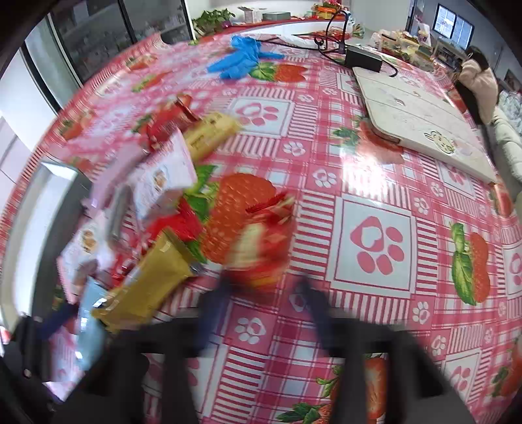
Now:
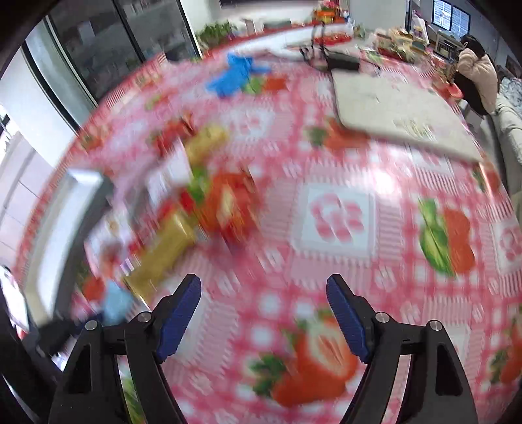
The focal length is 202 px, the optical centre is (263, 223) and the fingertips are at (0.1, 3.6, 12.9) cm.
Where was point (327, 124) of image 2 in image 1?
[356, 126]
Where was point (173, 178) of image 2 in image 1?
[168, 179]
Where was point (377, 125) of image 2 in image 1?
[410, 135]
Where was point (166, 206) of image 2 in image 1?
[156, 217]
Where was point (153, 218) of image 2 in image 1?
[138, 231]
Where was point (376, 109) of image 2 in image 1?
[406, 116]
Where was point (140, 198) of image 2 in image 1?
[121, 200]
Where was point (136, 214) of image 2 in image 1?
[115, 222]
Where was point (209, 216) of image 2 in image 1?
[218, 235]
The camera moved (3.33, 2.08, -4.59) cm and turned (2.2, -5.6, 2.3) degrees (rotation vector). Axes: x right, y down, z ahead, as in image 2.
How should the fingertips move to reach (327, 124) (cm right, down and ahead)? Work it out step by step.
Same point in image 1: (356, 126)
Lens distortion: too large to triangulate
Depth ≈ 22.1 cm
Right of the camera ≈ 8.1 cm
Down from the camera ≈ -12.3 cm
Offset = (right, down, depth) − fingertips = (8.1, -12.3, 22.1) − (0.1, 3.6, 12.9) = (8.0, -15.9, 9.2) cm
Between the fingers? no
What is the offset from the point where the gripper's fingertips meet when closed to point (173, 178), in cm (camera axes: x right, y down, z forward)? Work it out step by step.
Same point in image 1: (168, 179)
Lens distortion: too large to triangulate
Depth ≈ 18.0 cm
Right of the camera ≈ -8.7 cm
Down from the camera ≈ -4.4 cm
Offset = (right, down, depth) − fingertips = (-8.7, -4.4, 18.0) − (0.1, 3.6, 12.9) = (-8.8, -8.0, 5.1) cm
Between the fingers? no
